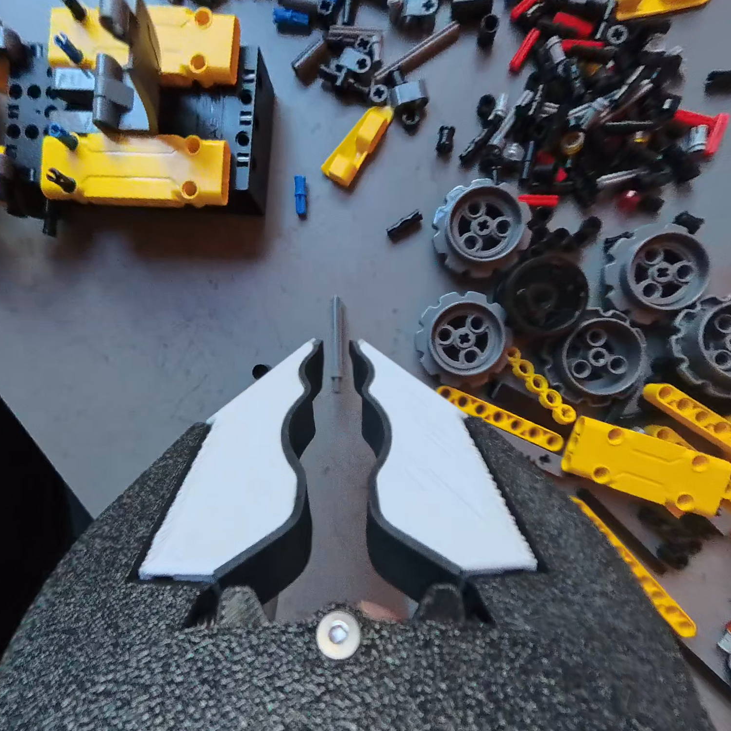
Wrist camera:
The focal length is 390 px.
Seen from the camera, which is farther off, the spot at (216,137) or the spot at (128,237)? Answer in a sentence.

Measured from the camera, the farther of the spot at (216,137) and the spot at (128,237) is the spot at (128,237).

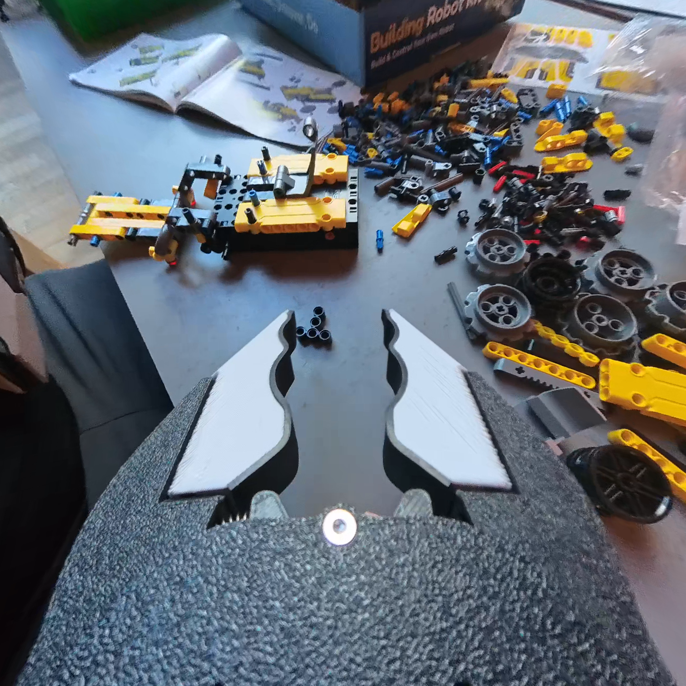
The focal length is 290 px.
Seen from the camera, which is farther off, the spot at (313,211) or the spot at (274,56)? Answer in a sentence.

Measured from the camera, the farther of the spot at (313,211) and the spot at (274,56) is the spot at (274,56).

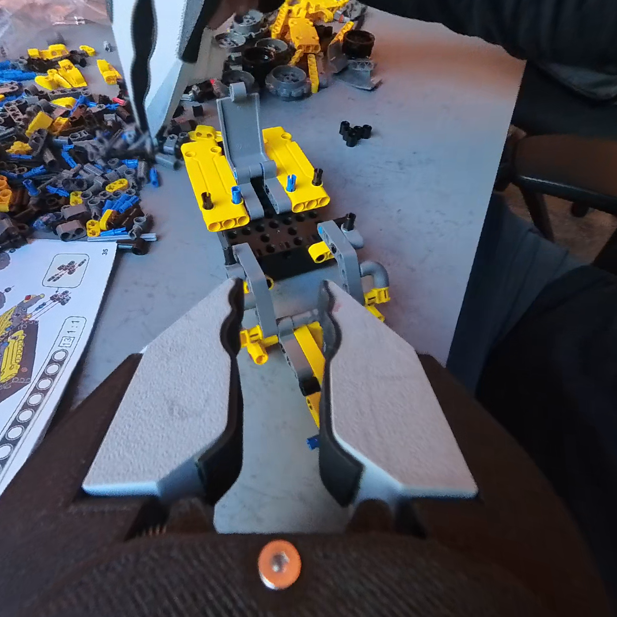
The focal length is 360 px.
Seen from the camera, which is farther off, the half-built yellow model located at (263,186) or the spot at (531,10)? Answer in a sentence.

Measured from the camera, the farther of the half-built yellow model located at (263,186) and the spot at (531,10) is the spot at (531,10).

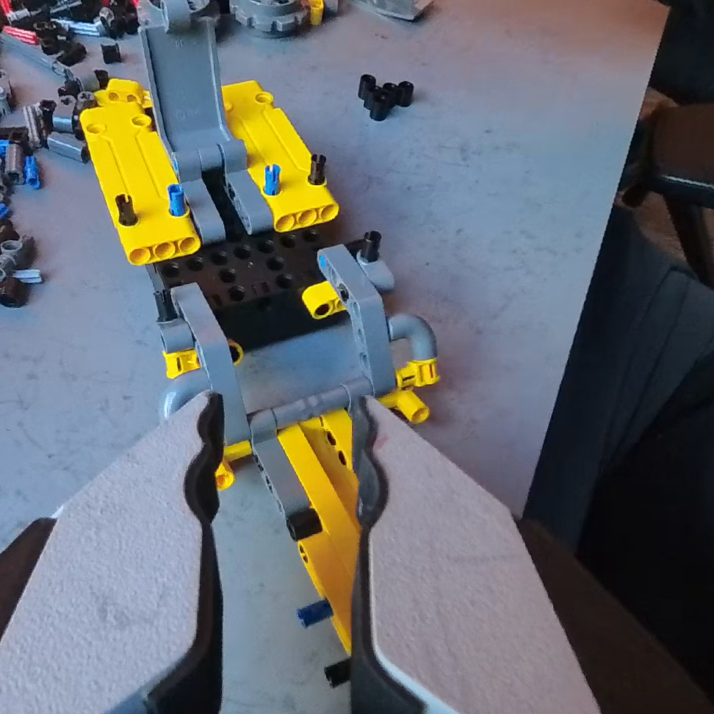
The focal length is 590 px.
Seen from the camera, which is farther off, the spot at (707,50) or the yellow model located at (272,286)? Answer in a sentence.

Measured from the camera, the farther of the spot at (707,50) and the yellow model located at (272,286) is the spot at (707,50).

